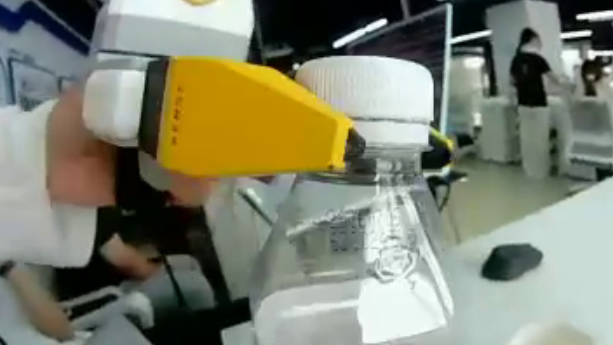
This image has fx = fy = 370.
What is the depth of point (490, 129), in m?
4.015
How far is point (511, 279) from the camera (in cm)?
47.6
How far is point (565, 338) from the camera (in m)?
0.246
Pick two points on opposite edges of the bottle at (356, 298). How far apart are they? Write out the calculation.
Physical size ≈ 4.5 cm
Opposite edges: (253, 309), (447, 289)
Apparent size = √((447 − 253)² + (309 − 289)²) = 195 px
